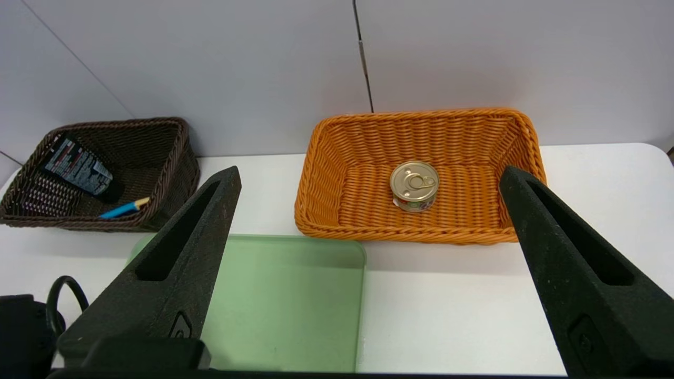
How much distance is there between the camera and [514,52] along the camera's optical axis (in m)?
0.396

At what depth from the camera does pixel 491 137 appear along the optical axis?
18.67 inches

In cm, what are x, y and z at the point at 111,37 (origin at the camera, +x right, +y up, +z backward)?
(-30.2, 20.4, -44.7)

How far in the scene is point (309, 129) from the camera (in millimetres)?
551

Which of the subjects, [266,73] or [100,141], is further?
[100,141]

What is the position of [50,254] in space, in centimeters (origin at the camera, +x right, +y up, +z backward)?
(-50.6, -11.0, -59.2)

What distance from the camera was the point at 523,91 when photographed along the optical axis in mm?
439

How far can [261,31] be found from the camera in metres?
0.413

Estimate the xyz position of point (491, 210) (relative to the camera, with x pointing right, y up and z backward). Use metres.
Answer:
(0.205, -0.026, -0.461)

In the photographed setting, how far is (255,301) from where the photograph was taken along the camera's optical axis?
18.34 inches

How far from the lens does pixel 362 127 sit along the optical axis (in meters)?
0.507

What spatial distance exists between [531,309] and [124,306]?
1.430 feet

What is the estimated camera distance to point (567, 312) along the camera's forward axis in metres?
0.081

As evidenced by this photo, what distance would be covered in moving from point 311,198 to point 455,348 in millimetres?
249

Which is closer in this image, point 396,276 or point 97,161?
point 396,276

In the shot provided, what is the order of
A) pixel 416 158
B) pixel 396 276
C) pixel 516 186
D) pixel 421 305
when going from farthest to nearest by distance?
pixel 416 158 > pixel 396 276 > pixel 421 305 > pixel 516 186

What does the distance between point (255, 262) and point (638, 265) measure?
0.485 meters

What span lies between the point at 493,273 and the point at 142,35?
541mm

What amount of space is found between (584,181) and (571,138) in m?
0.070

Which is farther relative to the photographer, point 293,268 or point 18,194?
point 18,194

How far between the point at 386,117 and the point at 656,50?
30.9cm

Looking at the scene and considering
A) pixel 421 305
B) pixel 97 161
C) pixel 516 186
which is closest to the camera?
pixel 516 186

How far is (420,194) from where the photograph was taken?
0.456 metres
